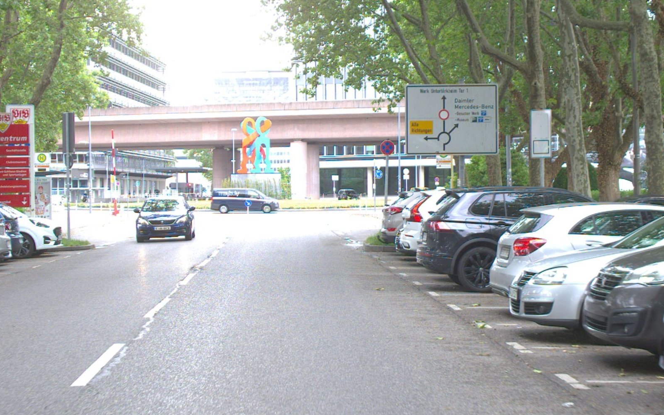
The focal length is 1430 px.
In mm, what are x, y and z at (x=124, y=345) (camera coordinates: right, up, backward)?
(-2082, -1382, -14348)

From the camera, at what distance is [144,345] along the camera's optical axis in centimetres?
1432

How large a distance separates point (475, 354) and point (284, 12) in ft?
124

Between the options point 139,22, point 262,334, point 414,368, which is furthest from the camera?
point 139,22

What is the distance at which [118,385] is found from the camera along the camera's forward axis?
11.3 m

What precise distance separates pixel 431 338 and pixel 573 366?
8.17 feet

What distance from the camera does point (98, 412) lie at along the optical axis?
9.95 meters

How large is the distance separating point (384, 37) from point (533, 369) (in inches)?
1912

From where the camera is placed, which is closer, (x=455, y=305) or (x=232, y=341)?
(x=232, y=341)

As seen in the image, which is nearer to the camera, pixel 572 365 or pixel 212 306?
pixel 572 365

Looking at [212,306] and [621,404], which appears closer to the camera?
[621,404]

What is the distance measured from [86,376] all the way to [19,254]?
21.5 meters

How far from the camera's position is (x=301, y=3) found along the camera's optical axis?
50465 mm

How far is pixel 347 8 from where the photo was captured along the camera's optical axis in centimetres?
5312

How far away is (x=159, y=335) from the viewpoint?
15.2 meters

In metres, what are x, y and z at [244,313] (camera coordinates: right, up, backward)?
(-1.12, -1.34, -18.28)

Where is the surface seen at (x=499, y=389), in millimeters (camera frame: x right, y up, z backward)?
(1316, -1422, -11304)

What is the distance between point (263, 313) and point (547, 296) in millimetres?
4782

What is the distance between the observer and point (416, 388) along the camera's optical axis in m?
11.3

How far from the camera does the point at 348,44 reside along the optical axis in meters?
54.8

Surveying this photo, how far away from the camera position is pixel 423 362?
1310 cm

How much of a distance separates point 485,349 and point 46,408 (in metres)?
5.36

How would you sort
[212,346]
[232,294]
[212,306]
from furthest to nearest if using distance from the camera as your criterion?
[232,294]
[212,306]
[212,346]
